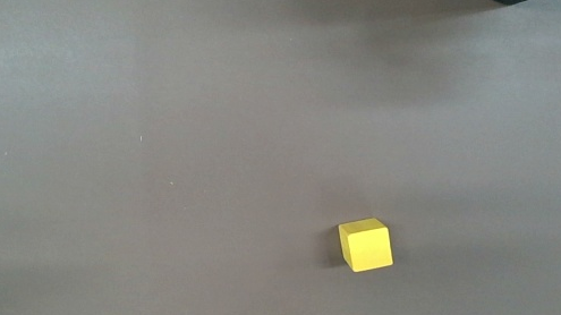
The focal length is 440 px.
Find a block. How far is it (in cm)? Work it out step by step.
Position in the image: (367, 245)
Edges: (360, 220), (370, 269)
Apparent size = sqrt((370 - 360)**2 + (269 - 220)**2) = 50 px
True size ~ 6.2 cm
Distance from the camera = focal length * true size / apparent size = 440 * 6.2 / 50 = 54.6 cm
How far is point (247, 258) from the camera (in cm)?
58.1
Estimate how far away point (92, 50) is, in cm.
53.0
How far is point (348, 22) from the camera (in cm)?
52.1
